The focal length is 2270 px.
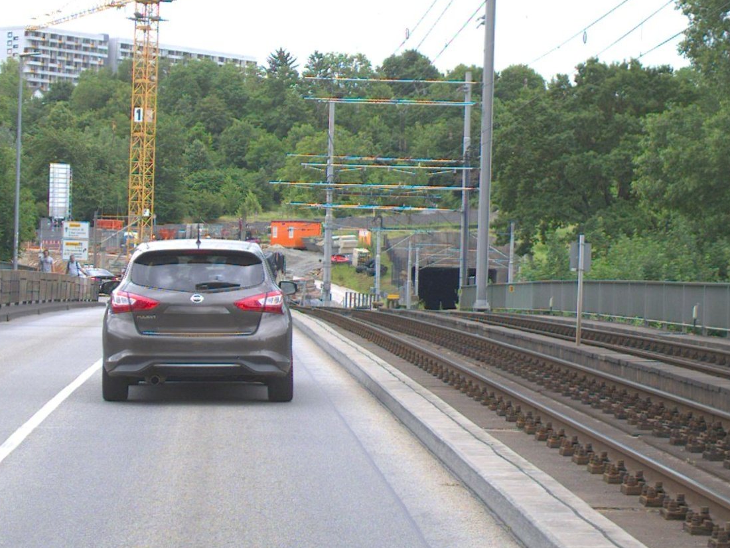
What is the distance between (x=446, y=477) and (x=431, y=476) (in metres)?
0.10

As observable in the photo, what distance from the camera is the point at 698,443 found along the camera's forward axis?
1808 cm

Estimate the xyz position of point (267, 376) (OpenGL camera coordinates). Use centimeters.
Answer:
(-86, -89, -1992)

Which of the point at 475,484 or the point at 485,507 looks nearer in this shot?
the point at 485,507

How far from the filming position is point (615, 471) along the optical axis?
1541 cm

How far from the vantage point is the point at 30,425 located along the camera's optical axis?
59.1 ft

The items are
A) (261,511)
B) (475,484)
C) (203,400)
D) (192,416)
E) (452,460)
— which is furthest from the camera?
(203,400)

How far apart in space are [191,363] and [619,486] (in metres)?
6.03

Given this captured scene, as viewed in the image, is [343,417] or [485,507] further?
[343,417]

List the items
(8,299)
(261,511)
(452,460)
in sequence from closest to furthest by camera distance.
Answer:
(261,511)
(452,460)
(8,299)

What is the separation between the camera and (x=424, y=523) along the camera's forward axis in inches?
478

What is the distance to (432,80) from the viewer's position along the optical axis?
261 feet

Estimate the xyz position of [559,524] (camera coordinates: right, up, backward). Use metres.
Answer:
(0.94, -1.21, -11.14)

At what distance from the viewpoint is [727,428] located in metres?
19.0

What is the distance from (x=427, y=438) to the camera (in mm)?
17453

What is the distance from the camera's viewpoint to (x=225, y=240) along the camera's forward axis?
21.4 metres

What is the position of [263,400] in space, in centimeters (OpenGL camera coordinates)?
(-94, -117, -2118)

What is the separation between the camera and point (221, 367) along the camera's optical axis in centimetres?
1985

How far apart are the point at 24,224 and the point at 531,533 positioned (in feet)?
226

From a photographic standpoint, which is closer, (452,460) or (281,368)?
(452,460)

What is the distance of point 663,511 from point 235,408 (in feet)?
24.4

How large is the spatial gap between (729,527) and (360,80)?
2661 inches

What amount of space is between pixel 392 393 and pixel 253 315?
2.94m
